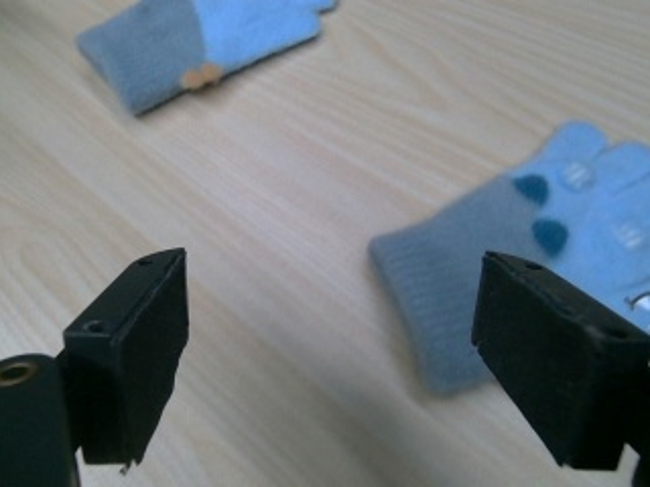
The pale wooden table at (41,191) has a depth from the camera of 183 millimetres.
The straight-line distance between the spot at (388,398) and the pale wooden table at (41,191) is 166 millimetres.
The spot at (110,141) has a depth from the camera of 196 millimetres.
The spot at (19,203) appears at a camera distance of 180 millimetres.
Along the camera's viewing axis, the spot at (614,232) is 160 millimetres out.
